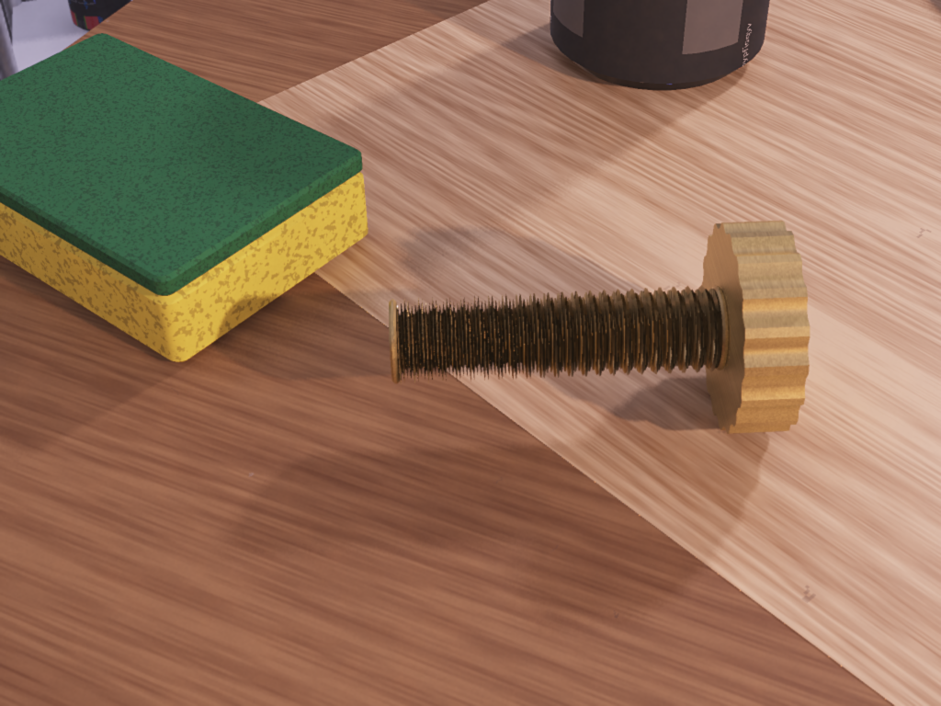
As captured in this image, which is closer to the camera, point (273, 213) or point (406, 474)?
point (406, 474)

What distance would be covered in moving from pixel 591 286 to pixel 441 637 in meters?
0.12

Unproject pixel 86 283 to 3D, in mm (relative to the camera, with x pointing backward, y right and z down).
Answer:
(-340, -98, -18)

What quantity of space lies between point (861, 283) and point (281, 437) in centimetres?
15.7

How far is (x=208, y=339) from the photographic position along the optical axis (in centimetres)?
33.5

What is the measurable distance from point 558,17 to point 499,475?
7.40 inches

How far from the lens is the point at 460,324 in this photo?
298 millimetres

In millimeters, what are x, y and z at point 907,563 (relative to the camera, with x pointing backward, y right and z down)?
(-283, 92, 44)

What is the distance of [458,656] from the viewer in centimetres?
26.7

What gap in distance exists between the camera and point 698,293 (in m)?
0.30

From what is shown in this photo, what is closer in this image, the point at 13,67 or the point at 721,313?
the point at 721,313

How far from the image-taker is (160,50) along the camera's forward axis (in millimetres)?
455

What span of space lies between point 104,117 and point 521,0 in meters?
0.17

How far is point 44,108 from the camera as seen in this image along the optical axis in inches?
14.68

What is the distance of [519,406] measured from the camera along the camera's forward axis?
0.32 meters

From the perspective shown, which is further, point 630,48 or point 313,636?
point 630,48

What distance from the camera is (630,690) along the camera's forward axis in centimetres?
26.1
